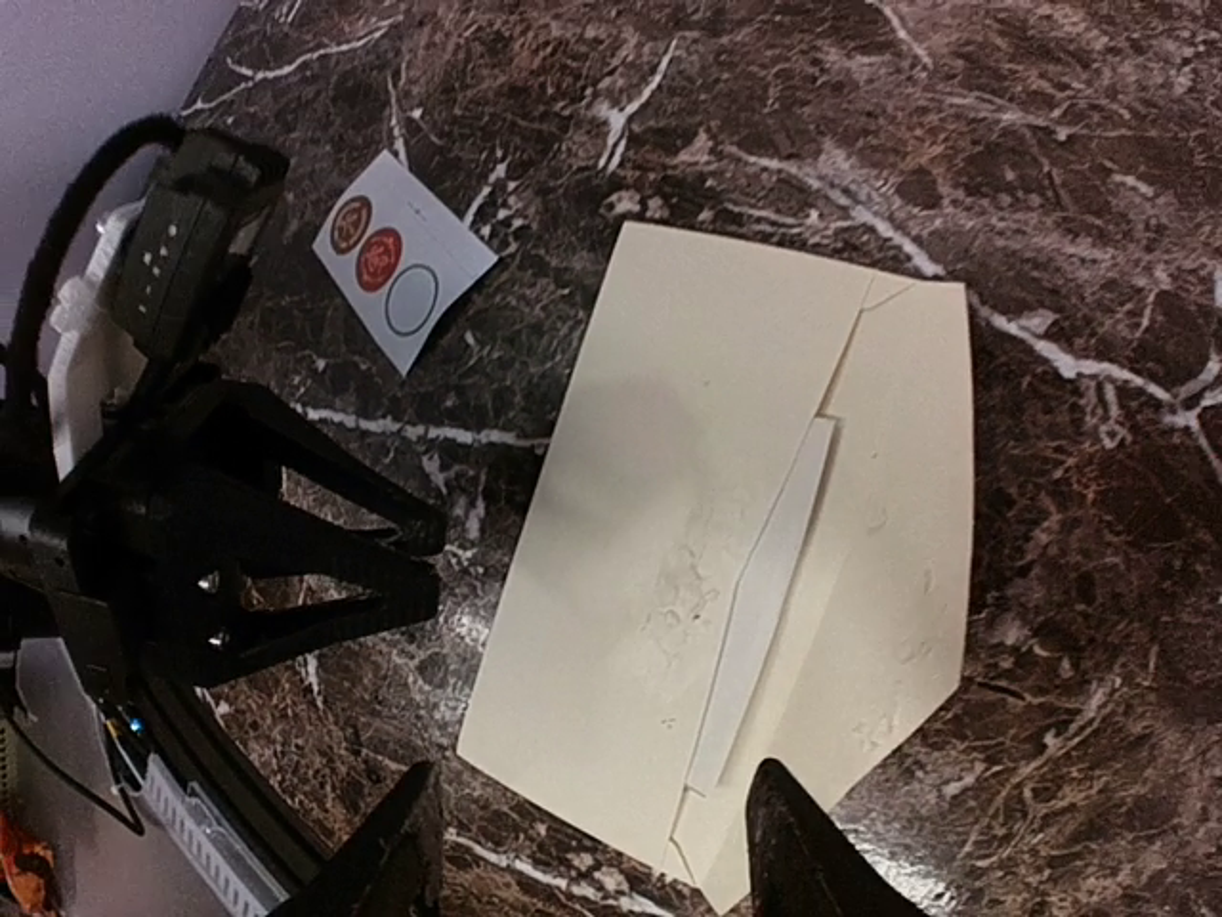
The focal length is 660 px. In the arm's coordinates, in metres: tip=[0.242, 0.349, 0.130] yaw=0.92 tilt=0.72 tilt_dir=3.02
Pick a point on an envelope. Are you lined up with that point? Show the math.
Envelope: pixel (736, 593)
Spot straight below the gripper: (745, 672)
Error right in the picture: about -0.004 m
Error up in the picture: about 0.026 m
Picture right, in the arm's axes = (cos(yaw), sin(yaw)) = (cos(0.92), sin(0.92)) = (0.606, 0.796)
Picture up, in the arm's axes = (-sin(yaw), cos(yaw)) = (-0.796, 0.606)
Move = error right * picture right + error up * picture up = -0.004 * (0.606, 0.796) + 0.026 * (-0.796, 0.606) = (-0.023, 0.013) m
Target = tip + move = (0.242, 0.349) + (-0.023, 0.013) = (0.219, 0.362) m
Length of the move = sqrt((-0.023)^2 + 0.013^2) = 0.026 m
Lined up (within 0.02 m)? 0.026 >= 0.02, so no
